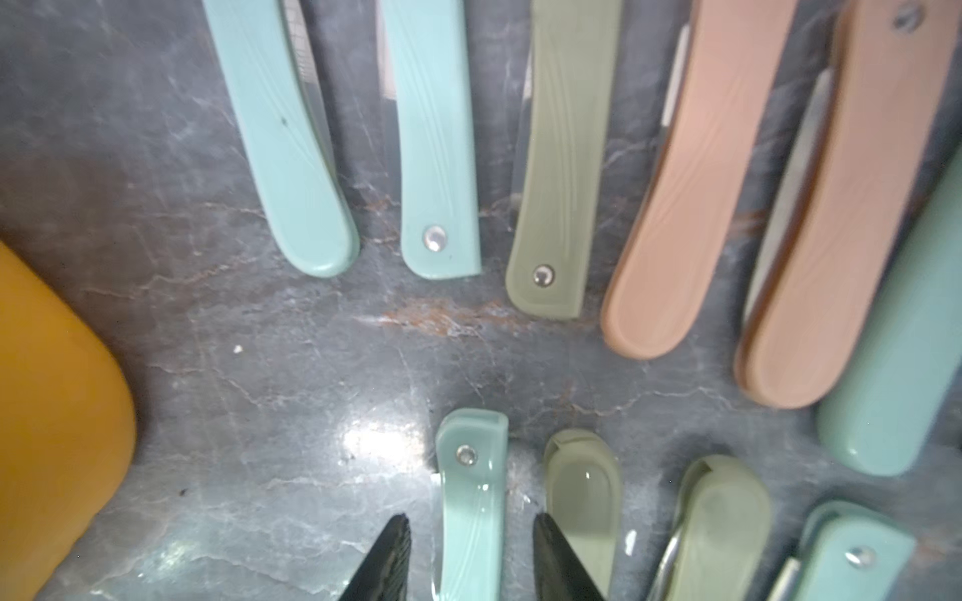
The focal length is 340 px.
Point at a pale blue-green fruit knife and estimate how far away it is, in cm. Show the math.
Location: (258, 30)
Edges: (243, 144), (327, 123)
Apparent span = sqrt((327 - 243)**2 + (144 - 123)**2) = 87 px
True span ~ 2.3 cm
Distance = focal length * true span / apparent span = 340 * 2.3 / 87 = 9.0 cm
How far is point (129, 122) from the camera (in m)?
0.105
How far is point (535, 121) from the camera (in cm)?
8.6
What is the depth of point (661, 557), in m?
0.113
